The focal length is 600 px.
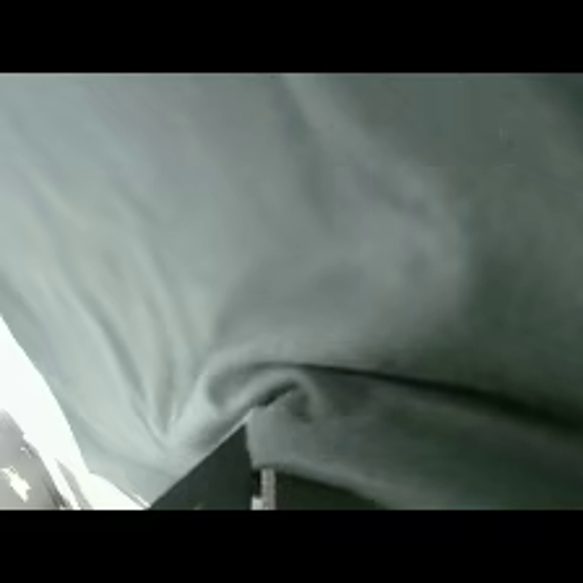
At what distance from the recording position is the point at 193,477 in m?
0.15
